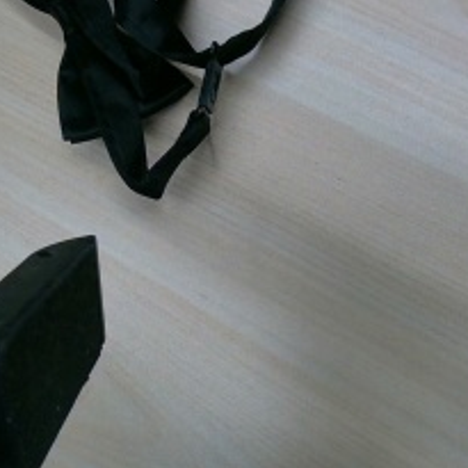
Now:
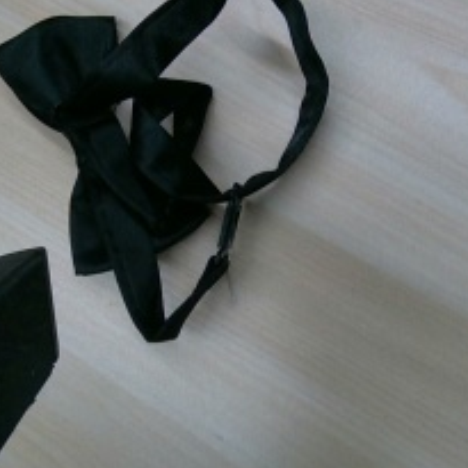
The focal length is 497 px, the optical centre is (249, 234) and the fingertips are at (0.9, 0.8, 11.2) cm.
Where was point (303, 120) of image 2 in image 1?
out of view
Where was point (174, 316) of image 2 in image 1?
[158, 166]
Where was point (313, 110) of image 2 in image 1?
out of view
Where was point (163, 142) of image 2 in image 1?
[147, 2]
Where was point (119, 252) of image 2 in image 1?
[105, 110]
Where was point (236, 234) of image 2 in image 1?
[216, 97]
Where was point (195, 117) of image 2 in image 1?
out of view
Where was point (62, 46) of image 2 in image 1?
out of view
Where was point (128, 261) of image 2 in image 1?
[114, 119]
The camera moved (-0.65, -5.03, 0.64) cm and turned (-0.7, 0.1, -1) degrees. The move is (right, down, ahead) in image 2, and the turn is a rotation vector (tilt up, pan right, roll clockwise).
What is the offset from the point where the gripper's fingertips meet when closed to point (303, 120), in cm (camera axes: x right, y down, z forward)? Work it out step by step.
Same point in image 1: out of view, so can't triangulate
Depth ≈ 16.5 cm
Right of the camera = (x - centre x) × depth / focal length = (303 - 249) × 16.5 / 497 = 1.8 cm
Down from the camera = (y - centre y) × depth / focal length = (120 - 234) × 16.5 / 497 = -3.8 cm
From the fingertips = (right, down, depth) - fingertips = (1.8, -3.8, 16.5) - (0.9, 0.8, 11.2) = (0.9, -4.6, 5.3) cm
If I closed now, would that point be between the fingertips? no
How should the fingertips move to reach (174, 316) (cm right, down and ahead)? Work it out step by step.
Same point in image 1: (158, 166)
Lens distortion: small
Without the rotation = (158, 166) rotated by (0.7, -0.1, 1) degrees = (158, 158)
Shift in y = 158 - 316 = -158 px
Pixels from centre = 158 - 234 = -76 px
Depth = (focal length × move down - pixels from centre × move ahead) / shift = (497 × (-5.03) - (-76) × 0.64) / (-158) = (-2499.91 - (-48.64)) / (-158) = -2451.27 / (-158) = 15.5 cm
Right of the camera = (x - centre x) × depth / focal length = (174 - 249) × 15.5 / 497 = -2.3 cm
Down from the camera = (y - centre y) × depth / focal length = (316 - 234) × 15.5 / 497 = 2.6 cm
From the fingertips = (right, down, depth) - fingertips = (-2.3, 2.6, 15.5) - (0.9, 0.8, 11.2) = (-3.2, 1.8, 4.3) cm
If I closed now, would that point be between the fingertips? no
